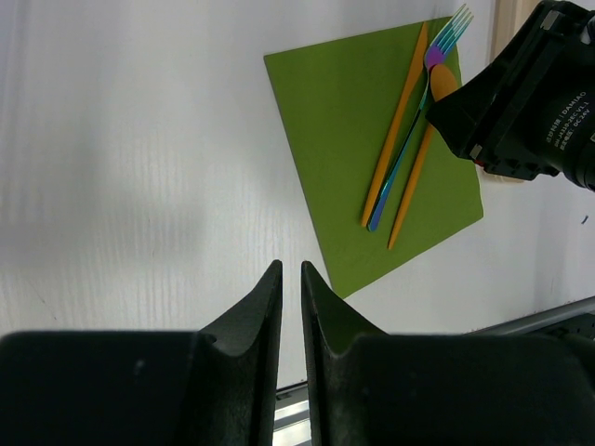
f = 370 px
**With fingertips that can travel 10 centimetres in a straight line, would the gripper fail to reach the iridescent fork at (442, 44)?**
Yes.

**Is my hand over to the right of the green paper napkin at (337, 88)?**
No.

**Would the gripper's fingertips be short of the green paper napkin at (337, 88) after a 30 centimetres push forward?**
No.

